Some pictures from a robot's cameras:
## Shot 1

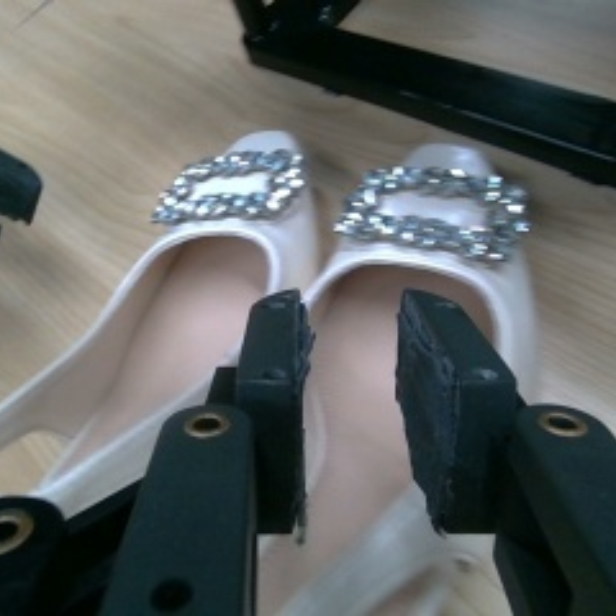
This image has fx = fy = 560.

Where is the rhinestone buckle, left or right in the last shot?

right

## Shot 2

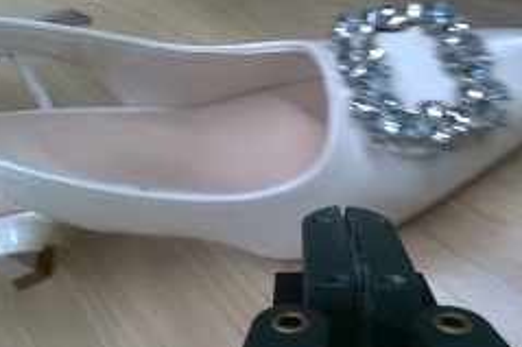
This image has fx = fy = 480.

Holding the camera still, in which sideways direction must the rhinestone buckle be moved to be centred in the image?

left

